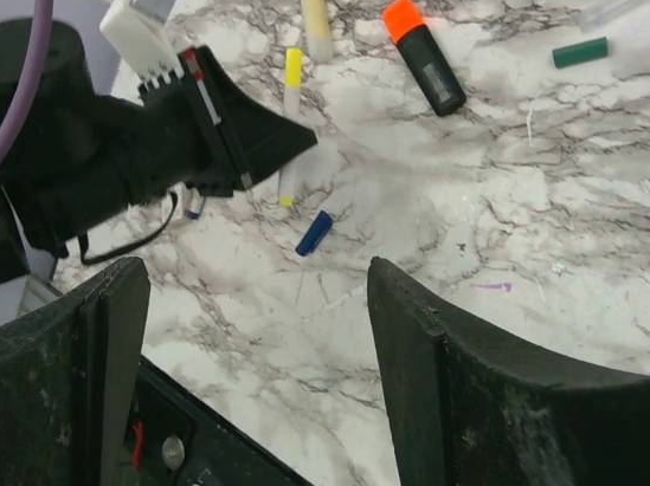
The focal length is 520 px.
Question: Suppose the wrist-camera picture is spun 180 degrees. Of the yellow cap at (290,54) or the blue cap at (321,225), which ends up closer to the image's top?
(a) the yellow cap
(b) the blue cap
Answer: (b)

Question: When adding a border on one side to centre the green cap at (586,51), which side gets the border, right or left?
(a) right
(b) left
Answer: (a)

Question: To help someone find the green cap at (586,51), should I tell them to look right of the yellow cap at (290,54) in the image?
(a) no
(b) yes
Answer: (b)

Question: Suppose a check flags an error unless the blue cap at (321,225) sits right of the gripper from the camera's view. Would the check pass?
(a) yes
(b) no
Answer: (a)

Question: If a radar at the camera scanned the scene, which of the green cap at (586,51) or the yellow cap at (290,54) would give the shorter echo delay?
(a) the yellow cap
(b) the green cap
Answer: (b)

